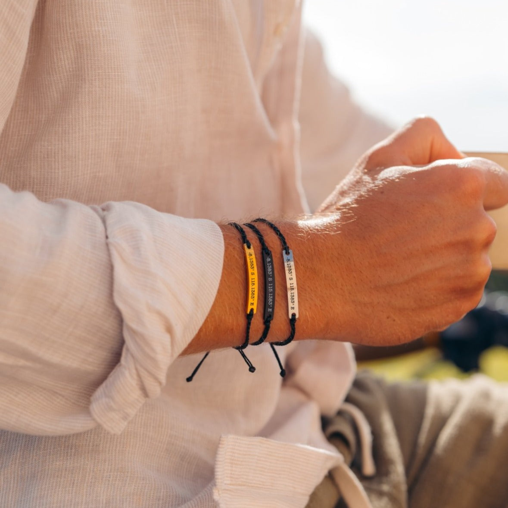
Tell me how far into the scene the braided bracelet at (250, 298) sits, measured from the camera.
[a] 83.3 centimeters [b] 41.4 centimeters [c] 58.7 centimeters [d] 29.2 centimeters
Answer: b
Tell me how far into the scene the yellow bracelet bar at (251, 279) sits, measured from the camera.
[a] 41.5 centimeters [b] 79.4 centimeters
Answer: a
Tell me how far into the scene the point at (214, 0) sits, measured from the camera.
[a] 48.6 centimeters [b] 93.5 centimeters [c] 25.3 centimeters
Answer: a
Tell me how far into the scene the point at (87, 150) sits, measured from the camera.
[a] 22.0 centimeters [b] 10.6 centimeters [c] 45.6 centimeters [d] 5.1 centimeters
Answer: c
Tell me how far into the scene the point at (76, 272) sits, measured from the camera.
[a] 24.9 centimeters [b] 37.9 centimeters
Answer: b
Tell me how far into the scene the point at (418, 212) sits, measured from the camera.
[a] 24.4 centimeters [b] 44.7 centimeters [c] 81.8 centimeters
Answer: b
